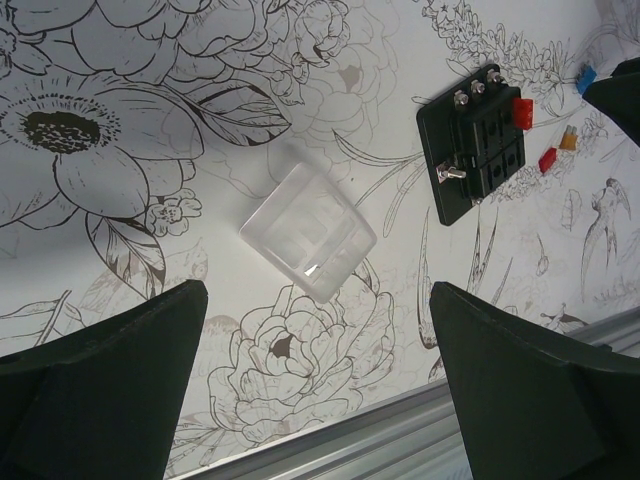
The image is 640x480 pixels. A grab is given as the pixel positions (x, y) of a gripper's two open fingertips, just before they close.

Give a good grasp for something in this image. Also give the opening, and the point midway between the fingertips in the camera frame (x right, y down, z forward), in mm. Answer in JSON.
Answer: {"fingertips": [[264, 285], [353, 181]], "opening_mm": 73, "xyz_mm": [-6, -5, 207]}

